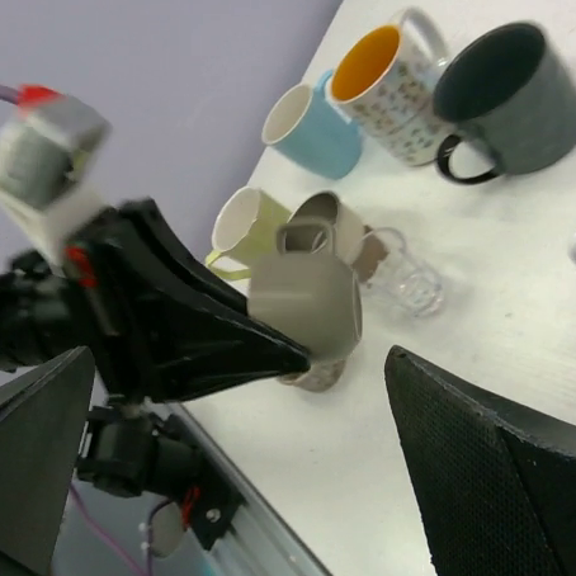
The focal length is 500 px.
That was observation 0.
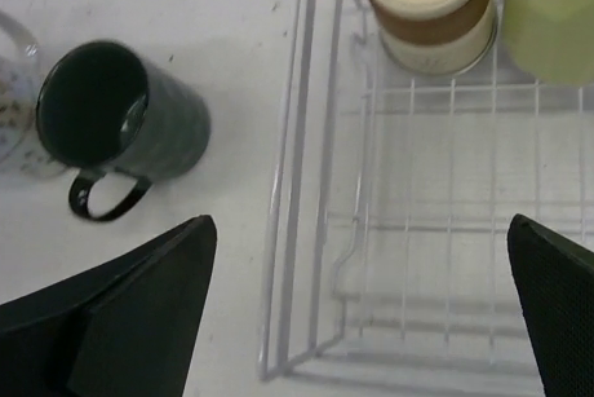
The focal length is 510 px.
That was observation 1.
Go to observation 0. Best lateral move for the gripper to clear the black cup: left.
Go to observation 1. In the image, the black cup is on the left.
